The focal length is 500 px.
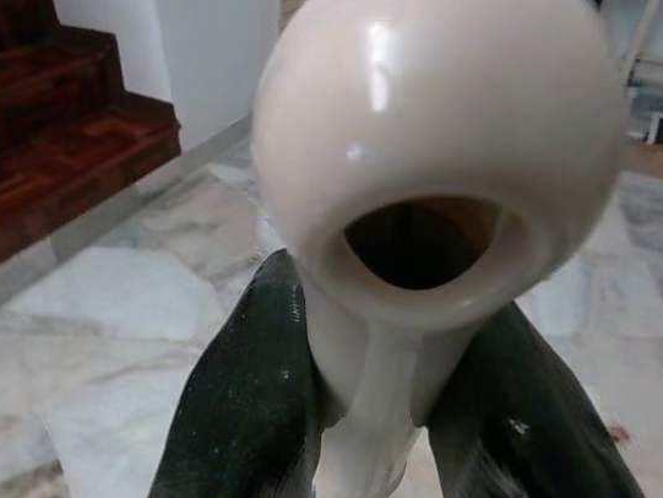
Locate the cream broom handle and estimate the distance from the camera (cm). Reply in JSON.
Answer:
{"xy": [436, 162], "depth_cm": 5.1}

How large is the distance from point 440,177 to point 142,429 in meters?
0.975

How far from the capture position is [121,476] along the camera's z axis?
2.764ft

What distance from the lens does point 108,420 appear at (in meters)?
0.910

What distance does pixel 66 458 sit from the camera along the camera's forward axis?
0.861m

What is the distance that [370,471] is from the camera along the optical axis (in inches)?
3.68

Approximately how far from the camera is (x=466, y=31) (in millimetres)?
48

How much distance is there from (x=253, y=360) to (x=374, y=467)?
0.043m

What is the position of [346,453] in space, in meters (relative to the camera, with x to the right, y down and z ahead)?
(0.003, 0.035, 0.086)

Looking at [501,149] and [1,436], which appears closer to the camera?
[501,149]

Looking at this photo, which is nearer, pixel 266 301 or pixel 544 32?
pixel 544 32

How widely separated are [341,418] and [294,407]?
0.059 ft

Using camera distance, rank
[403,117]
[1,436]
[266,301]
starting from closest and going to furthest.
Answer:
[403,117]
[266,301]
[1,436]

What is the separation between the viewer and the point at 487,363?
6.5 cm

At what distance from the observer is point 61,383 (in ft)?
3.153

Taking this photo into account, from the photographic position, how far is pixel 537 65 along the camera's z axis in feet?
0.160

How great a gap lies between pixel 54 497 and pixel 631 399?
41.19 inches

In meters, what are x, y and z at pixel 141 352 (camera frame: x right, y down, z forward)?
(-0.389, 0.212, 1.020)
